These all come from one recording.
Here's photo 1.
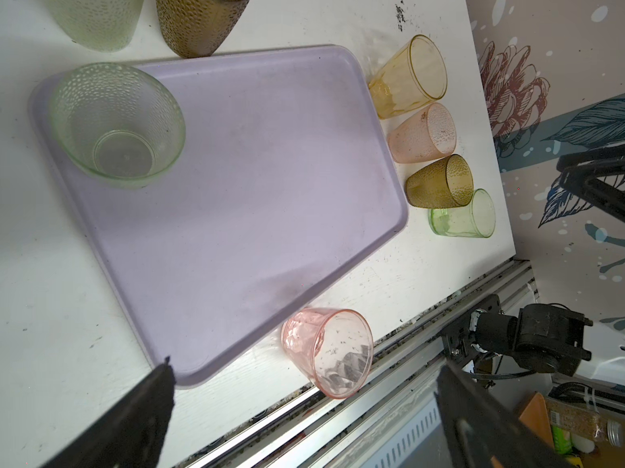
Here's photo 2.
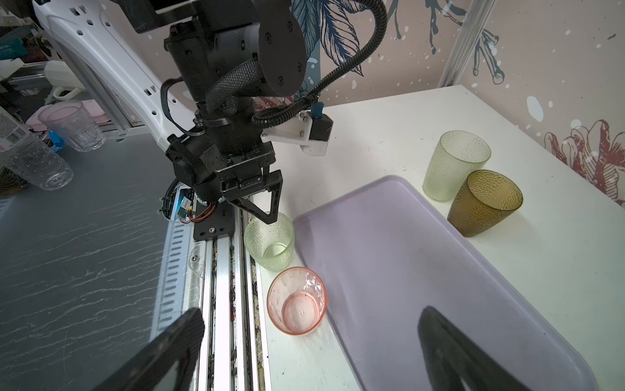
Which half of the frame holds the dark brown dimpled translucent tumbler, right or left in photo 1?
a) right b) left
b) left
